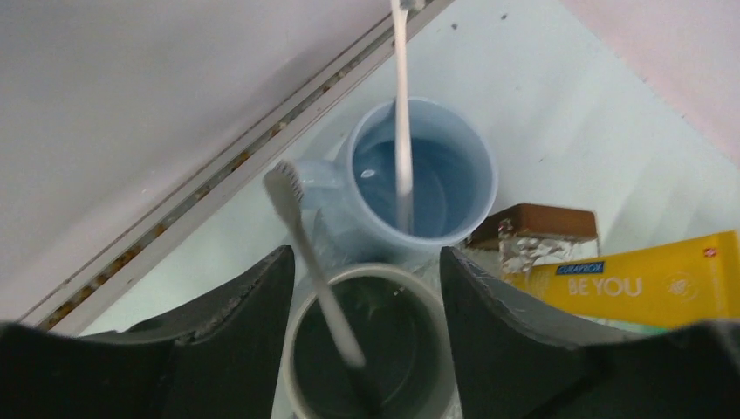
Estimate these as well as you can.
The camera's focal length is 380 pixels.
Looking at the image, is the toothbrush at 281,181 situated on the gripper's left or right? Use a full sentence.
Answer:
The lateral correction needed for the toothbrush at 281,181 is to the left.
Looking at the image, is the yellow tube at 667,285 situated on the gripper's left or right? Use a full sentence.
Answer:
The lateral correction needed for the yellow tube at 667,285 is to the right.
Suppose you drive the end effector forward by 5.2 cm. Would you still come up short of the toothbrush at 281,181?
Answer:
yes
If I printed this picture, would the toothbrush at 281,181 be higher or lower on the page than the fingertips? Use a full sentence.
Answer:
In the picture, the toothbrush at 281,181 appears higher than the fingertips.
